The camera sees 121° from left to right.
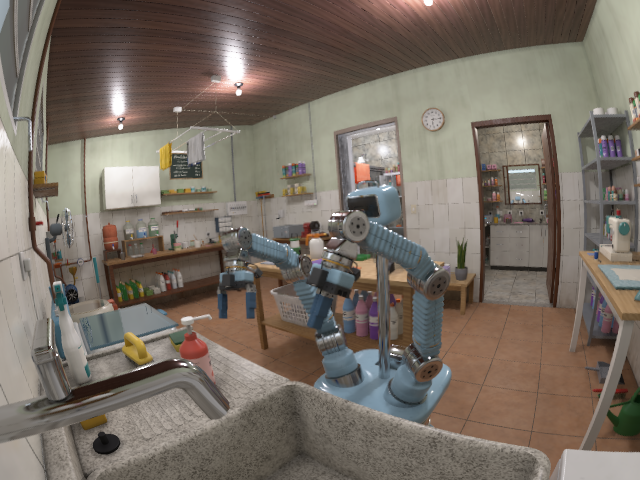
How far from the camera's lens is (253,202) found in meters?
5.66

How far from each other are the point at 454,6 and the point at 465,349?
111.21 inches

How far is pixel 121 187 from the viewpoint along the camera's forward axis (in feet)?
11.64

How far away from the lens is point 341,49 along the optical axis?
259.8 centimetres

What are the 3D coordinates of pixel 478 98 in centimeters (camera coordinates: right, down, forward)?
(185.2, -165.3, 293.6)

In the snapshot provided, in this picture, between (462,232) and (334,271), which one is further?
(462,232)

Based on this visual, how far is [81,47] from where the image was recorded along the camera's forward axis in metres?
1.31

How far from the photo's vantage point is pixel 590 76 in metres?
1.99

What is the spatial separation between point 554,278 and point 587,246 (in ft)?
1.83

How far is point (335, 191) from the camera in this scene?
176.53 inches

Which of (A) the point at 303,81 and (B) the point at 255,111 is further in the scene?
(B) the point at 255,111

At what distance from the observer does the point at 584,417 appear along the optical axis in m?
1.04

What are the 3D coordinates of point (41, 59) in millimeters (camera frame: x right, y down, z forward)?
(-1264, -819, 774)

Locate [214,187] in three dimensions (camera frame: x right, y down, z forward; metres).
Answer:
(-1.834, -0.913, 4.995)

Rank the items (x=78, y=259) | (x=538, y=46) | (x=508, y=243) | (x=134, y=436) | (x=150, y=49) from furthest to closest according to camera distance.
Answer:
(x=508, y=243) → (x=78, y=259) → (x=538, y=46) → (x=150, y=49) → (x=134, y=436)

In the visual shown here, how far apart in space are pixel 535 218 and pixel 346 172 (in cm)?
349.6

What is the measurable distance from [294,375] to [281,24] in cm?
271.7

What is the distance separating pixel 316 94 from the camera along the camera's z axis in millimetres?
4177

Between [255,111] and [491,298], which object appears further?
[255,111]

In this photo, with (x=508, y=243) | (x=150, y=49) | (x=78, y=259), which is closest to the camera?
(x=150, y=49)

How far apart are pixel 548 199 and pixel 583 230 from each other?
90.5cm

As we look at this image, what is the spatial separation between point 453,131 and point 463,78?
0.69 meters

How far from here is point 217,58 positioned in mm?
2293
